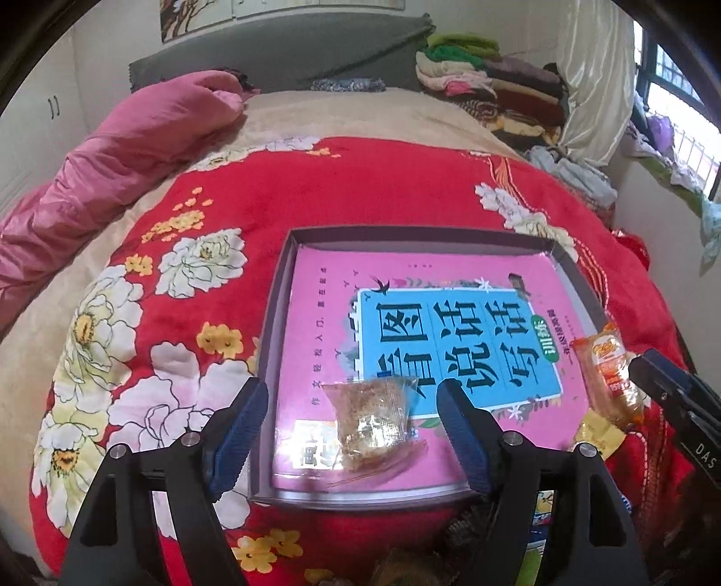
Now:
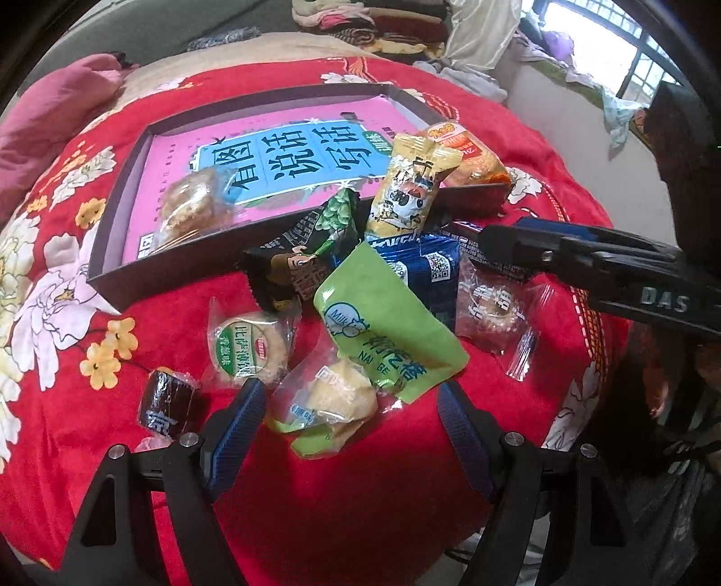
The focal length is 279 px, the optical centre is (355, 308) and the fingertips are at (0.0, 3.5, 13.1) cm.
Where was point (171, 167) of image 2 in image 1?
[325, 312]
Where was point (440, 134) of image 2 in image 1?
[603, 353]
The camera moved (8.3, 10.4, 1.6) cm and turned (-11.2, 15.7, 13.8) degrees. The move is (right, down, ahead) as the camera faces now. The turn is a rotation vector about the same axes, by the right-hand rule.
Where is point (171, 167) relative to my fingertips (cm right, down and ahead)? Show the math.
Same point in image 1: (325, 312)
Lens distortion: too large to triangulate
Estimated depth ≈ 19.1 cm
Right of the camera ≈ -17.0 cm
Down from the camera ≈ -13.1 cm
Offset = (right, down, depth) - fingertips = (-17.0, -13.1, 19.1) - (0.0, 3.5, 13.1) = (-17.0, -16.6, 6.0) cm
Between the fingers? no
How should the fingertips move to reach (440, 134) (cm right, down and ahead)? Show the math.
Same point in image 1: (603, 353)
Lens distortion: too large to triangulate
Estimated depth ≈ 19.6 cm
Right of the camera ≈ 7.3 cm
Down from the camera ≈ -14.9 cm
Offset = (right, down, depth) - fingertips = (7.3, -14.9, 19.6) - (0.0, 3.5, 13.1) = (7.3, -18.4, 6.5) cm
Between the fingers? no
